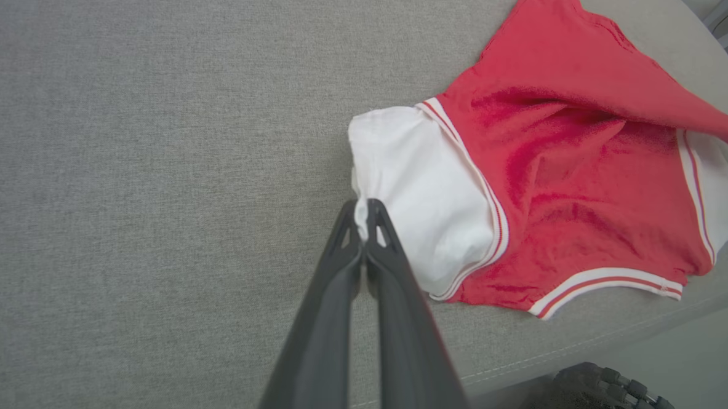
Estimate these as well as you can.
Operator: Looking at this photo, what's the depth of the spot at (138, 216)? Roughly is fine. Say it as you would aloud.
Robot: Seventeen centimetres
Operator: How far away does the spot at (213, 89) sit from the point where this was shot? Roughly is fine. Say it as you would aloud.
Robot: Twenty centimetres
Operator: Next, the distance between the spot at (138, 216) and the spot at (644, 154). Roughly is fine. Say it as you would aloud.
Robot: Forty-three centimetres
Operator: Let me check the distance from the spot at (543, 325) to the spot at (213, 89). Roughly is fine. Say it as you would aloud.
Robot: Twenty-nine centimetres
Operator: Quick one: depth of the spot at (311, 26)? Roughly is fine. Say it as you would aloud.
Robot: Twenty-four centimetres
